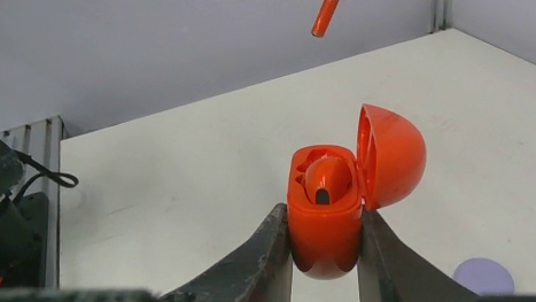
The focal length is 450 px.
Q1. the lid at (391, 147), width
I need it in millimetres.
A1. About 19 mm

